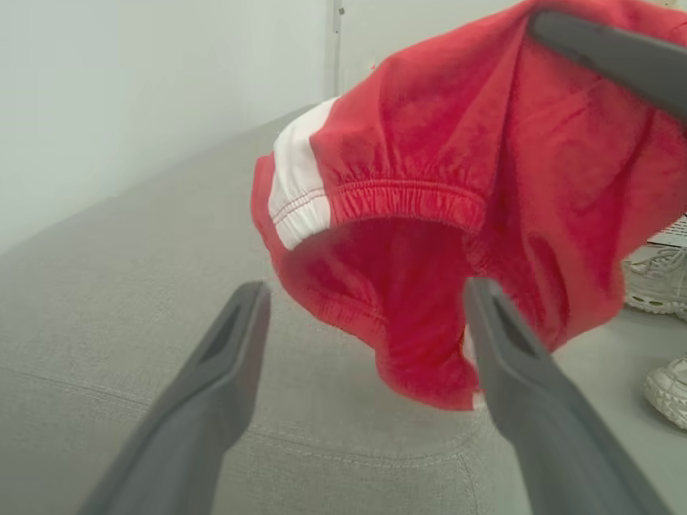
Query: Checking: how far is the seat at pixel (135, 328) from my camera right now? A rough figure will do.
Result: 16 in.
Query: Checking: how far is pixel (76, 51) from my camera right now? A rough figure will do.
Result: 28 in.
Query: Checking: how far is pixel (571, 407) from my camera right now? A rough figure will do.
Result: 3 in.
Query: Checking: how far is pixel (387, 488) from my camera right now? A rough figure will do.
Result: 13 in.
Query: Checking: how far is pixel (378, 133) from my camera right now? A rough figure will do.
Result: 8 in.
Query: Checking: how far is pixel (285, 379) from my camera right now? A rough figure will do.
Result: 14 in.
